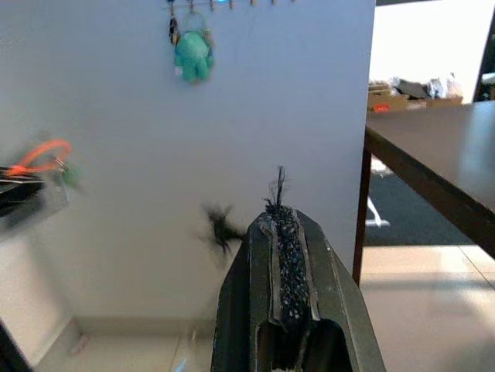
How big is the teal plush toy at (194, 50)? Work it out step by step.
Actual span ≈ 9.6 cm
Edge pixels: (194, 31), (194, 81)
Apparent span = 81 - 31 = 50 px
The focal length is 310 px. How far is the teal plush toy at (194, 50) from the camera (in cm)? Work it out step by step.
Distance = focal length * actual span / apparent span = 310 * 9.6 / 50 = 59.5 cm
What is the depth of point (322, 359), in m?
0.071
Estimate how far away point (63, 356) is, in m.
0.940
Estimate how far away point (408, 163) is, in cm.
59.7
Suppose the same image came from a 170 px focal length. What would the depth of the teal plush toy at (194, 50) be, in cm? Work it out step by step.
Distance = focal length * actual span / apparent span = 170 * 9.6 / 50 = 32.6 cm
